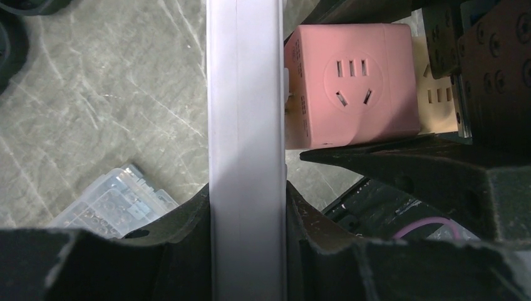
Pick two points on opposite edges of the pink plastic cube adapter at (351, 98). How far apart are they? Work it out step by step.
Real size ~ 5.7 cm
Edges: (350, 25), (353, 144)
Size in pixels = sqrt((353 - 350)**2 + (144 - 25)**2) = 119 px
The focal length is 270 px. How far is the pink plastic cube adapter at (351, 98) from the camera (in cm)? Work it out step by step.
Distance = focal length * real size / size in pixels = 270 * 5.7 / 119 = 12.9 cm
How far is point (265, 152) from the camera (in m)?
0.102
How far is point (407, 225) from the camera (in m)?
0.347
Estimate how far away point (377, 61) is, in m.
0.130
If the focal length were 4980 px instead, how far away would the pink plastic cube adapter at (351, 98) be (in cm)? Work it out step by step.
Distance = focal length * real size / size in pixels = 4980 * 5.7 / 119 = 238.5 cm
